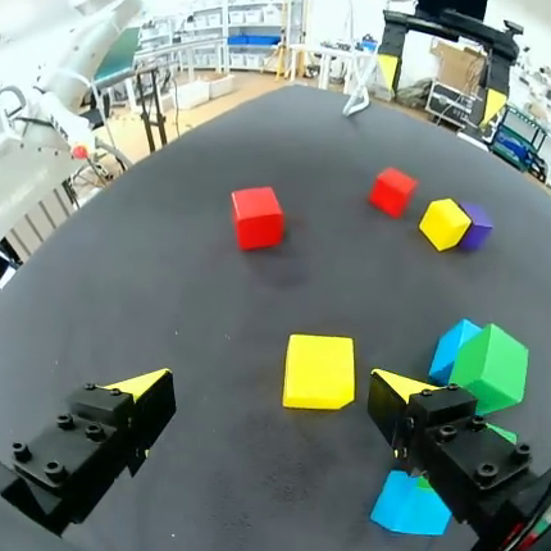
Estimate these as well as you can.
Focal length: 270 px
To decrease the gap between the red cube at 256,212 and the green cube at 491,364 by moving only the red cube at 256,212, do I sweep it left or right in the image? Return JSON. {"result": "right"}
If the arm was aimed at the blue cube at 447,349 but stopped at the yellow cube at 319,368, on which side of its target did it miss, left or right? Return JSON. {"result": "left"}
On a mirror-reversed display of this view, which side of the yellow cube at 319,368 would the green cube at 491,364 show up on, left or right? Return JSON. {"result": "left"}
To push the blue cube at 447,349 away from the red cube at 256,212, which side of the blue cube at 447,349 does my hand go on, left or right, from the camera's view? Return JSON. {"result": "left"}
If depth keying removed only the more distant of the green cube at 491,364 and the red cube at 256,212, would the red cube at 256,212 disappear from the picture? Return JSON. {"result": "yes"}
